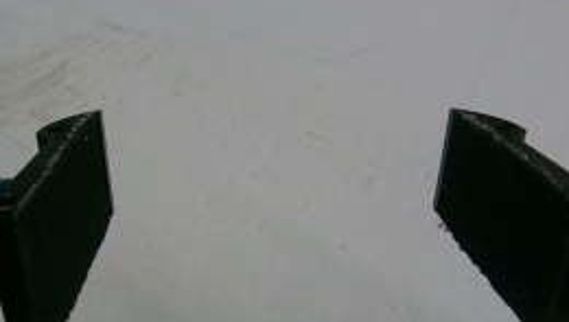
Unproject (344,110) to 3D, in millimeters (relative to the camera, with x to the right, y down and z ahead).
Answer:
(34, -29, 282)

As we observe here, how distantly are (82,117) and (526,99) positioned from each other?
27.0 cm

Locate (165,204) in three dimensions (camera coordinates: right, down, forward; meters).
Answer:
(-0.058, 0.021, 0.227)

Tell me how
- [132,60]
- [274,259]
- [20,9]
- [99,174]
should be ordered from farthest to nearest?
[20,9] → [132,60] → [274,259] → [99,174]

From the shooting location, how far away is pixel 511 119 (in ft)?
0.930

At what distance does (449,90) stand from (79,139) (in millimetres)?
252

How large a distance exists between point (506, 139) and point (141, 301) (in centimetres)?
15.3

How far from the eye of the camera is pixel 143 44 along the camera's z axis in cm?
32.3

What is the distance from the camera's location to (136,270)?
0.201 m

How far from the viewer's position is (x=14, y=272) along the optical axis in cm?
7.1

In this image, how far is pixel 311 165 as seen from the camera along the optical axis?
0.250 meters

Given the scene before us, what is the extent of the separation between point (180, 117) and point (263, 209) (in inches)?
3.24

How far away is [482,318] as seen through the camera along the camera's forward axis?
0.643ft

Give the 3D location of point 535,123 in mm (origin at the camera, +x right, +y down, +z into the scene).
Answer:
(139, -21, 281)

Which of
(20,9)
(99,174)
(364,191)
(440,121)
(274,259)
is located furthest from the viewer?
(20,9)

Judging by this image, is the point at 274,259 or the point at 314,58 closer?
the point at 274,259

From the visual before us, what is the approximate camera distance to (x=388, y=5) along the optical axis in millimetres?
371

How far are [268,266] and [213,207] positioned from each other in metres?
0.042

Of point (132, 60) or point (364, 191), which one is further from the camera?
point (132, 60)

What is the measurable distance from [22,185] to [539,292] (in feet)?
0.296

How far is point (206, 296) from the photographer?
0.195m

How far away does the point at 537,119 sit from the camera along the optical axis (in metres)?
0.285
